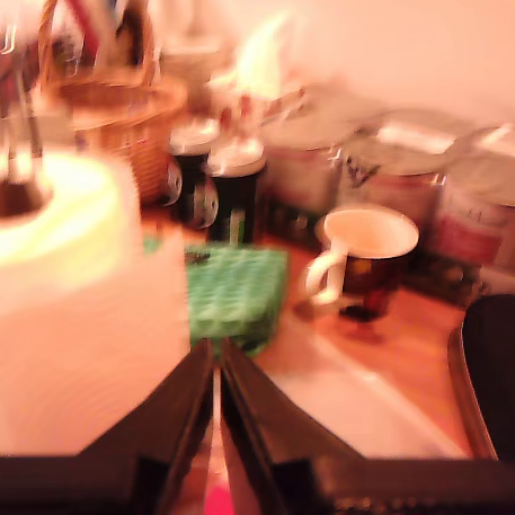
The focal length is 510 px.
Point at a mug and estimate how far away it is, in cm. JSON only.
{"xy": [370, 239], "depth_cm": 48.1}
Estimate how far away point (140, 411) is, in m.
0.092
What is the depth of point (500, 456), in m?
0.328
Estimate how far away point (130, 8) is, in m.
0.745
